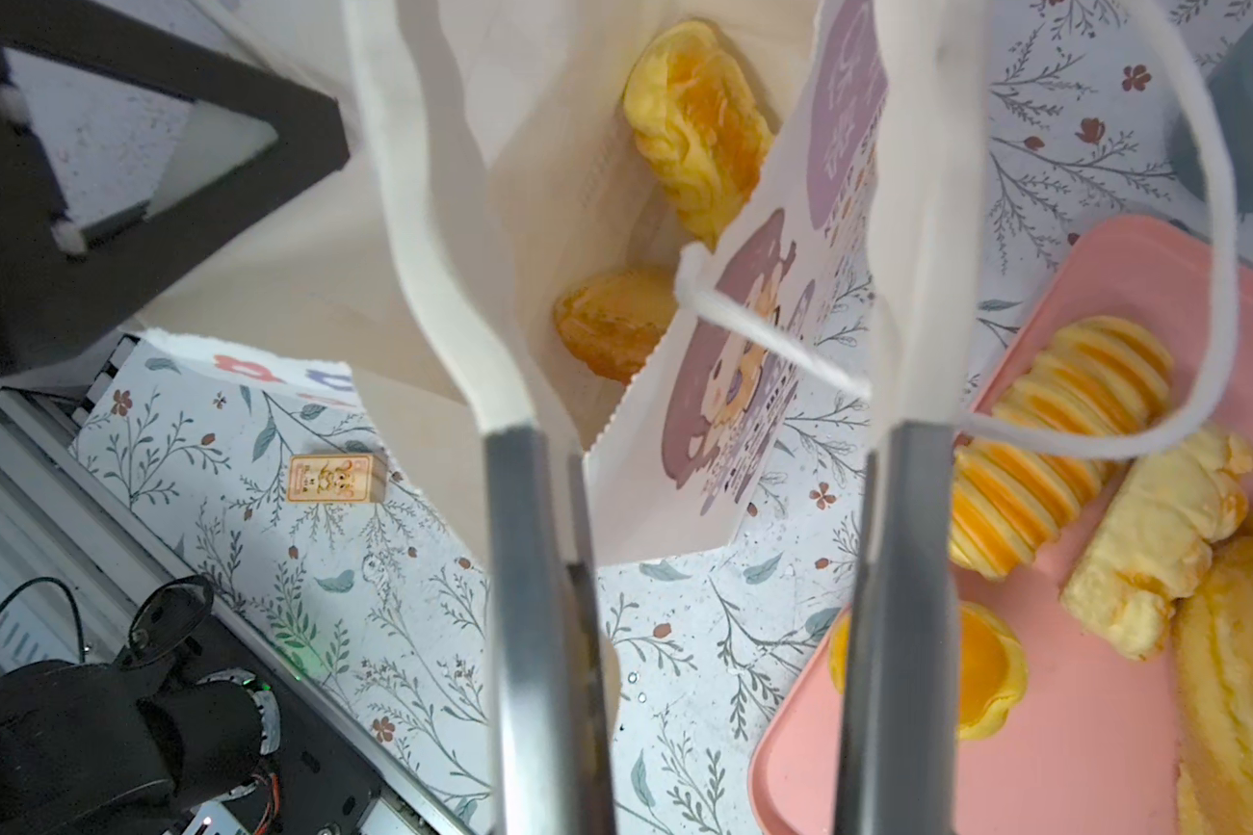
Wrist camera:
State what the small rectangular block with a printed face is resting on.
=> On the floral tablecloth
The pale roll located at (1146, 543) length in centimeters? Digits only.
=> 10.4
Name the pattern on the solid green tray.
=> The tray is pink rather than green, and it has no visible pattern.
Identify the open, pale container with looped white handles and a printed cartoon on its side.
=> It is a paper bag.
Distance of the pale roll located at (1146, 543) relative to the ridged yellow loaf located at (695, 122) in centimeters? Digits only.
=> 26.3
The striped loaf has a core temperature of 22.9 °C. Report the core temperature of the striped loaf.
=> The striped loaf's core temperature is 22.9 °C.
